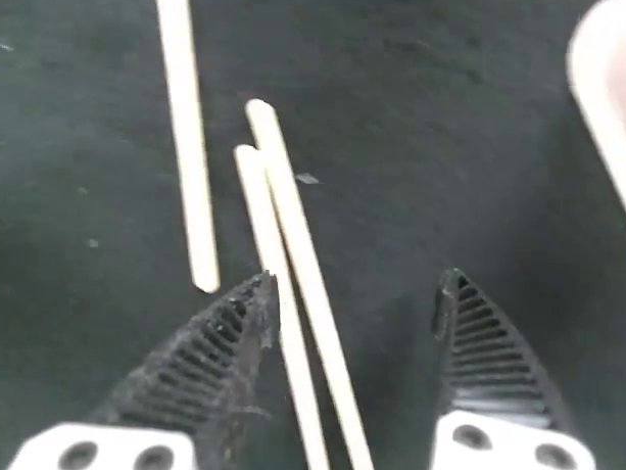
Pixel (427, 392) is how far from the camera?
It's roughly 14.9 cm from the lens.
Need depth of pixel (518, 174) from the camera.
Pixel (518, 174) sits about 13.8 cm away.
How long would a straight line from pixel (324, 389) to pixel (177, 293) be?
Just about 5.4 cm.
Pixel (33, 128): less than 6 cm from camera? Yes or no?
No
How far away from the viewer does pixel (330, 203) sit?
It's about 13.6 cm away.
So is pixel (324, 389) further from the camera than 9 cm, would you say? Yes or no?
Yes
